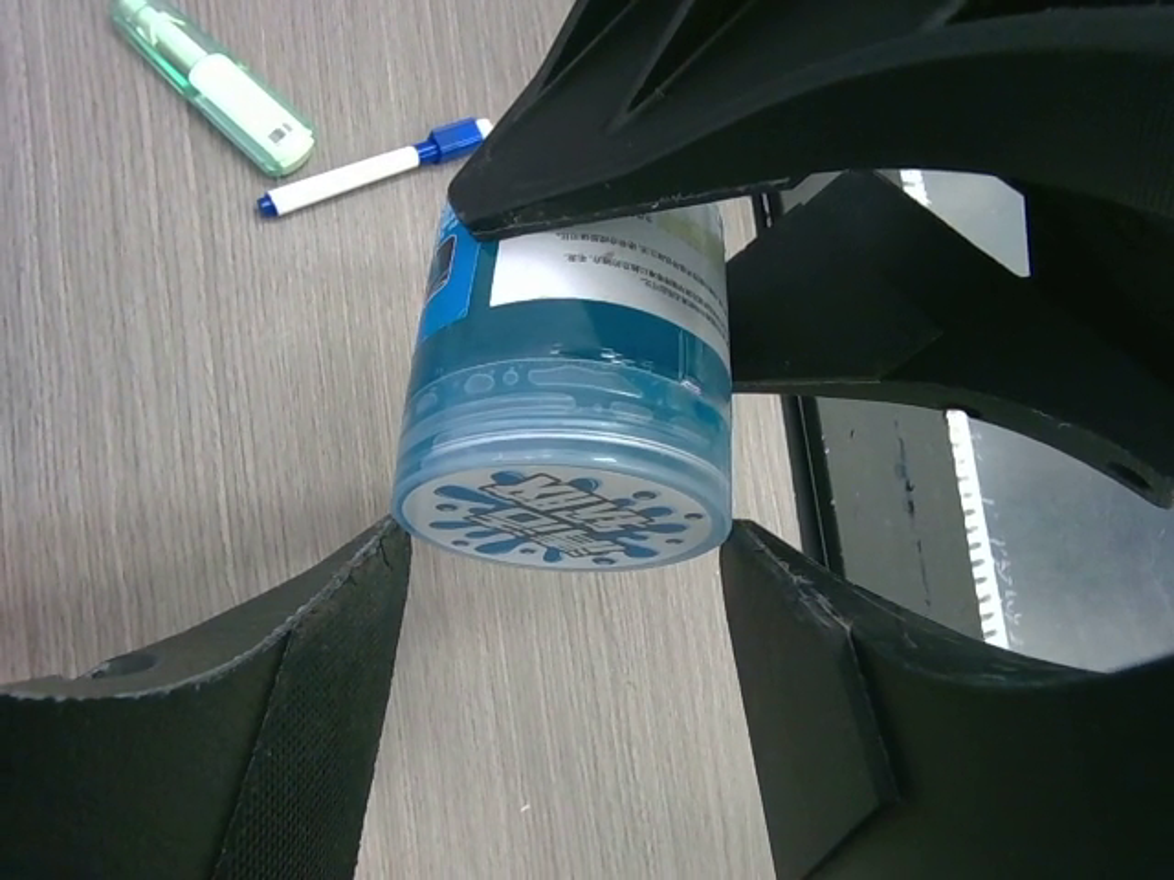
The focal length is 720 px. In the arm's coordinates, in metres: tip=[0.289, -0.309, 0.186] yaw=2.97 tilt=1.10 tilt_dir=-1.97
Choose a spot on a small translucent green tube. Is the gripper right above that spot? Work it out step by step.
Small translucent green tube: at (193, 63)
Going straight down, the gripper lands at: (572, 532)
Gap right in the picture ≈ -0.097 m
Gap up in the picture ≈ 0.188 m
Picture right, in the arm's axes = (cos(yaw), sin(yaw)) = (cos(2.97), sin(2.97)) = (-0.985, 0.171)
Picture up, in the arm's axes = (-sin(yaw), cos(yaw)) = (-0.171, -0.985)
Move = gap right × picture right + gap up × picture up = -0.097 × (-0.985, 0.171) + 0.188 × (-0.171, -0.985) = (0.063, -0.202) m
New position = tip + move = (0.289, -0.309) + (0.063, -0.202) = (0.352, -0.511) m
Length of the move = √(0.063² + (-0.202)²) = 0.212 m
Lined up (within 0.02 m)? 0.212 ≥ 0.02, so no
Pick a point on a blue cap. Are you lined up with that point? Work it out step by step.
Blue cap: at (450, 142)
Going straight down, the gripper lands at: (572, 532)
Gap right in the picture ≈ 0.006 m, ignoring height (the point only appears left of the landing spot because of the viewpoint)
Gap up in the picture ≈ 0.183 m
Picture right, in the arm's axes = (cos(yaw), sin(yaw)) = (cos(2.97), sin(2.97)) = (-0.985, 0.171)
Picture up, in the arm's axes = (-sin(yaw), cos(yaw)) = (-0.171, -0.985)
Move = gap right × picture right + gap up × picture up = 0.006 × (-0.985, 0.171) + 0.183 × (-0.171, -0.985) = (-0.037, -0.179) m
New position = tip + move = (0.289, -0.309) + (-0.037, -0.179) = (0.252, -0.488) m
Length of the move = √((-0.037)² + (-0.179)²) = 0.183 m
Lined up (within 0.02 m)? 0.183 ≥ 0.02, so no
